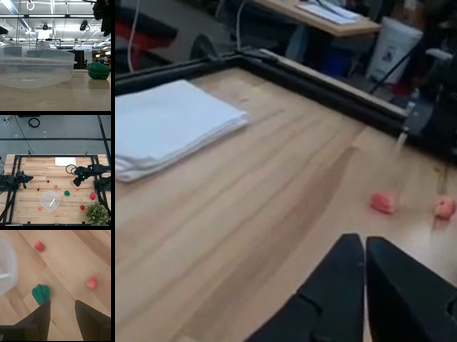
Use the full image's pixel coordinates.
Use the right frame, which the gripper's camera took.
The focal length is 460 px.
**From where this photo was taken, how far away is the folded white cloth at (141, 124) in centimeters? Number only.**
49.6

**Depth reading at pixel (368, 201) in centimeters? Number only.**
52.7

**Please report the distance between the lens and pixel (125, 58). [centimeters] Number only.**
311.2

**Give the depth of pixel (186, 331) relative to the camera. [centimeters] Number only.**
29.6

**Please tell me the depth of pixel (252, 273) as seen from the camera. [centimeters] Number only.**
36.2

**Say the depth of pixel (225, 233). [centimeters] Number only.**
39.6

